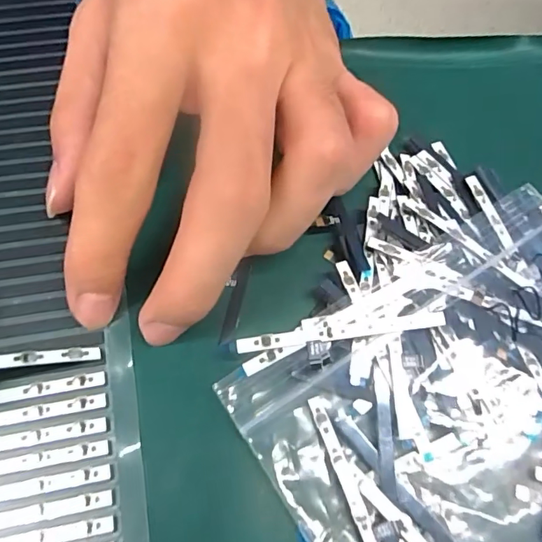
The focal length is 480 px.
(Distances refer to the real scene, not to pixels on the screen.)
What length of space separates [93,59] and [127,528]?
0.454 ft

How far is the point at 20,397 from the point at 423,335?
119 mm

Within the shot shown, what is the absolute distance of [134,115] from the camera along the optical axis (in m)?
0.124

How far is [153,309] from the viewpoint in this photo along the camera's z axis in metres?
0.135

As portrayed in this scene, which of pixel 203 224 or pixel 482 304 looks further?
pixel 482 304

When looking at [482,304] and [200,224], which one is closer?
[200,224]

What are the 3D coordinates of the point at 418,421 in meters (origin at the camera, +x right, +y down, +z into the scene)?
(0.042, 0.042, 0.132)

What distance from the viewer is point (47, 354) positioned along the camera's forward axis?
135mm

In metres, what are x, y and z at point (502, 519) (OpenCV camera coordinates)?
(0.064, 0.068, 0.128)

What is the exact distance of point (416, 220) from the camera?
159mm

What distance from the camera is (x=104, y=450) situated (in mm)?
131

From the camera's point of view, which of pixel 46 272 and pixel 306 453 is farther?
pixel 46 272

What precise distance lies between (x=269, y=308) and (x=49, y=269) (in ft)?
0.238

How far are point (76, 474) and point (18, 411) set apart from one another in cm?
2.5

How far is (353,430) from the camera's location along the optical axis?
13.3 centimetres

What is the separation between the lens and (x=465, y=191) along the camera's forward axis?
6.49 inches

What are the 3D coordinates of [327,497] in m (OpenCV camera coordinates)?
(0.015, 0.061, 0.126)

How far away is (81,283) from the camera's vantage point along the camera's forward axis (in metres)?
0.136

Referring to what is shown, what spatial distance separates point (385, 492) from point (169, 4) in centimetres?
13.8

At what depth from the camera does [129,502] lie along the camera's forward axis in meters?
0.126

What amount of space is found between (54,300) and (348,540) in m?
0.112
